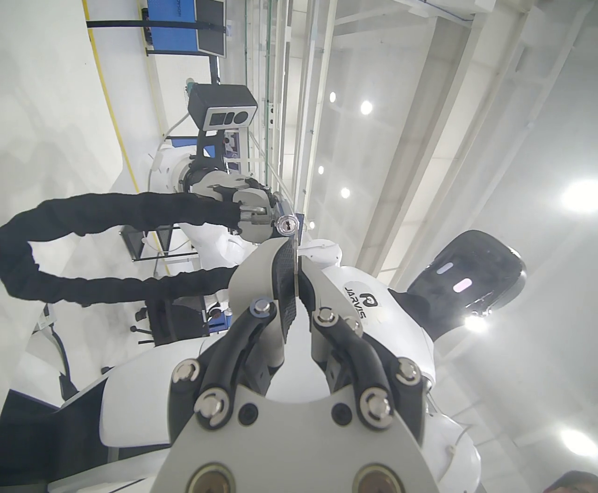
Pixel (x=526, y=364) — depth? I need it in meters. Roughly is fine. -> roughly 2.79 meters
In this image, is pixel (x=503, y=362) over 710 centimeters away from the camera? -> no
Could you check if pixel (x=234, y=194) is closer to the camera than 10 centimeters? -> no
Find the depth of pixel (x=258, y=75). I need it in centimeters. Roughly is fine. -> roughly 390 centimeters
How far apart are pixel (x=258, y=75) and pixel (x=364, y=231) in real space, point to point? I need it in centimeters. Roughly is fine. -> roughly 354 centimeters
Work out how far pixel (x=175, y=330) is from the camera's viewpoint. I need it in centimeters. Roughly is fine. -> roughly 172 centimeters
